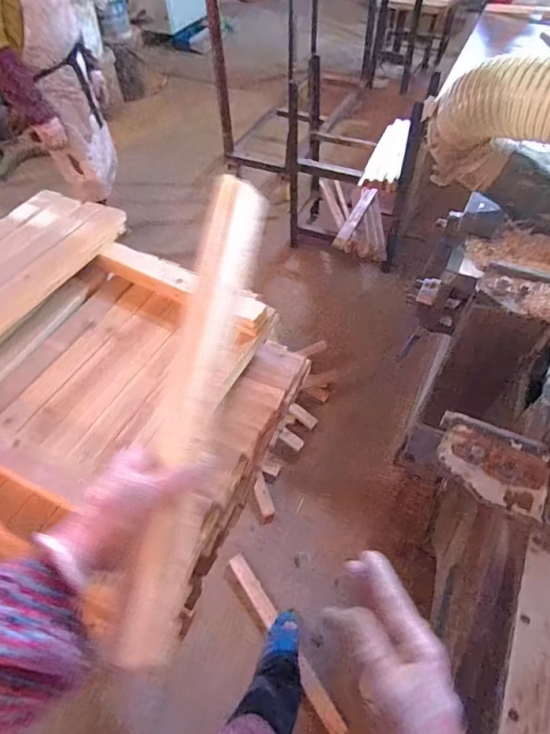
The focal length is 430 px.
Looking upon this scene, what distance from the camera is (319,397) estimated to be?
170.8 cm

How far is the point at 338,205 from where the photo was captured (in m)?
2.327

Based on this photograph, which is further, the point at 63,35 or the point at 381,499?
the point at 63,35

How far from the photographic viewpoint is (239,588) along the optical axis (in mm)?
1283

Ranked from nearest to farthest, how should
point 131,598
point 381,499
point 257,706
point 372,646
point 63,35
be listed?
point 372,646, point 131,598, point 257,706, point 381,499, point 63,35

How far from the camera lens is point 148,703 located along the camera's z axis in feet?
3.906

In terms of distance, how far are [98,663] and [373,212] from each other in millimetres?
2146

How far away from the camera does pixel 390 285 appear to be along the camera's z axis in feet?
6.947

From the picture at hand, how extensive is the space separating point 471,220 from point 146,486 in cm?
103.9

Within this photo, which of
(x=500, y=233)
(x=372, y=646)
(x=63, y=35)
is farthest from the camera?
(x=63, y=35)

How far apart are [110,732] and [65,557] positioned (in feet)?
3.884

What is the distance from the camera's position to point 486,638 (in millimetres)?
593

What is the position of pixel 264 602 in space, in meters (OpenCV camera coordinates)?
(-0.031, 0.683, 1.256)

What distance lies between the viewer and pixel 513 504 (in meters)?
0.599

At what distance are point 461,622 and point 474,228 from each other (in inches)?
34.34

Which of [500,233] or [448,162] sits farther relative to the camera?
[500,233]

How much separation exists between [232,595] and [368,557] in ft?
3.387

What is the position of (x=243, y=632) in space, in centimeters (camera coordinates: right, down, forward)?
(-9.1, 75.8, 123.7)

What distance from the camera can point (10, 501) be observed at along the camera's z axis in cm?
54.3

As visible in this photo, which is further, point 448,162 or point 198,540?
point 448,162

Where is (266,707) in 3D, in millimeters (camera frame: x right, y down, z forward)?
(-17, 708, 901)

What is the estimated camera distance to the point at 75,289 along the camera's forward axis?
0.773 meters

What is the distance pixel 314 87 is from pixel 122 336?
1.970 m
